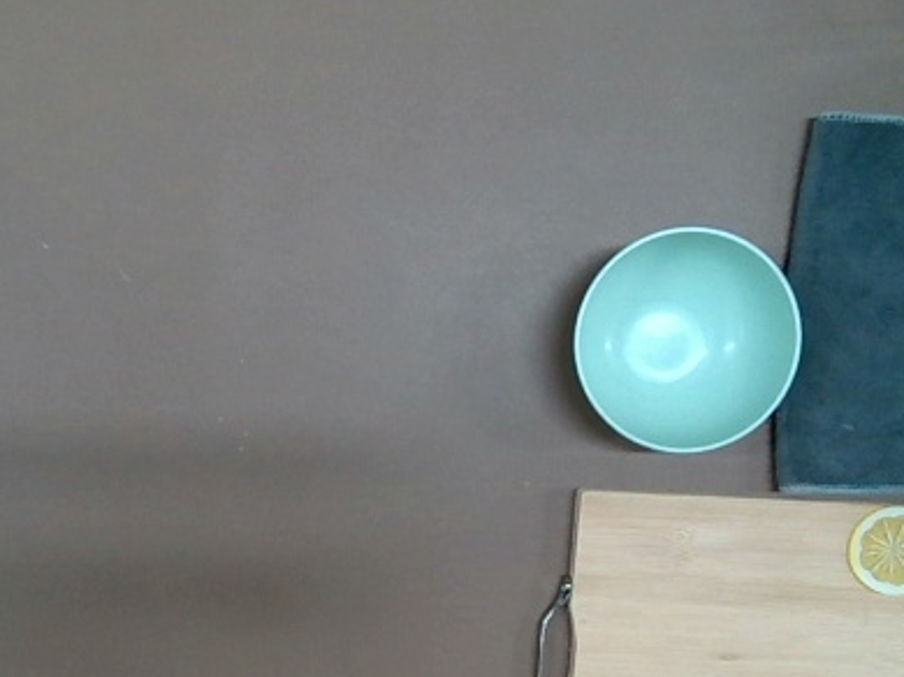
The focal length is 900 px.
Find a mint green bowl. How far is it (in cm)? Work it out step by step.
Location: (687, 335)
Edge pixels: (576, 339), (800, 339)
Span in pixels = 800 - 576 = 224 px
True span ≈ 13.1 cm
Depth = focal length * true span / span in pixels = 900 * 13.1 / 224 = 52.6 cm
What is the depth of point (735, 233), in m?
0.573
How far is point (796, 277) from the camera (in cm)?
56.9
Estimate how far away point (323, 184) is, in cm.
58.1
